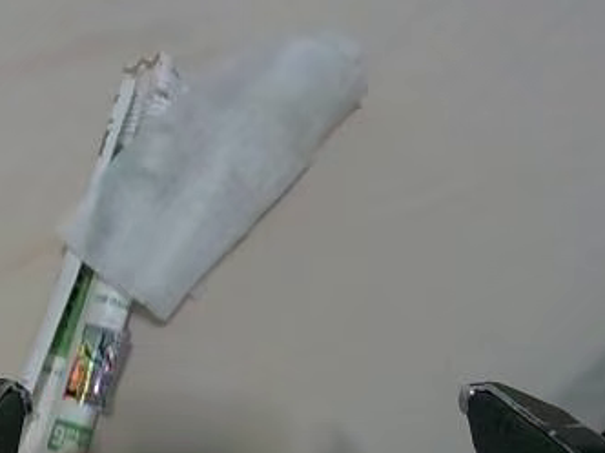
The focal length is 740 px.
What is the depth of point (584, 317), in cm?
22.0
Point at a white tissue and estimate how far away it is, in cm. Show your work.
Pixel: (206, 166)
Opposite edges: (104, 278), (330, 35)
Apparent size = sqrt((330 - 104)**2 + (278 - 35)**2) = 332 px
Physical size ~ 11.7 cm
Distance = focal length * physical size / apparent size = 740 * 11.7 / 332 = 26.1 cm
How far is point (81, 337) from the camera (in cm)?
23.2
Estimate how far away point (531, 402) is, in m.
0.099
